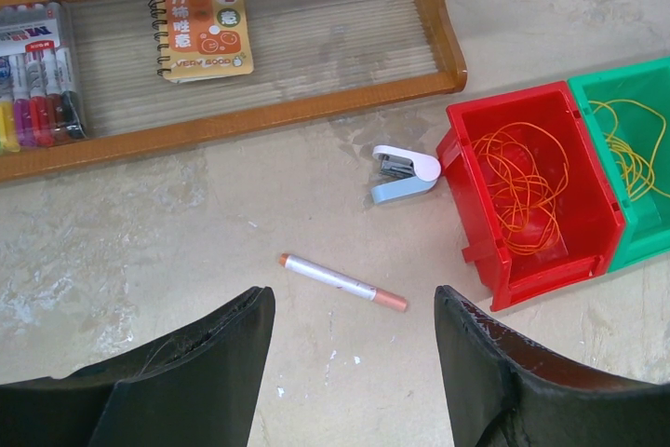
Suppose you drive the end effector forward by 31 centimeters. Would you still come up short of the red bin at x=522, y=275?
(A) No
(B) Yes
A

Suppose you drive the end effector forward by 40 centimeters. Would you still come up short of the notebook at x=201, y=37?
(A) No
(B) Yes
A

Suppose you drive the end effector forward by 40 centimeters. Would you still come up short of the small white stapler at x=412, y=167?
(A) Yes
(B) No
B

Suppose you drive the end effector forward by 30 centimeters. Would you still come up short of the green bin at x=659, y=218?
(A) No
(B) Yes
A

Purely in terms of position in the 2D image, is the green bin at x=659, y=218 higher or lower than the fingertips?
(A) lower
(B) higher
B

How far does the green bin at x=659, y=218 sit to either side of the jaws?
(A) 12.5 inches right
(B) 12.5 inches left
A

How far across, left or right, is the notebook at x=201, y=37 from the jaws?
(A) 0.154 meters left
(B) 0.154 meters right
A

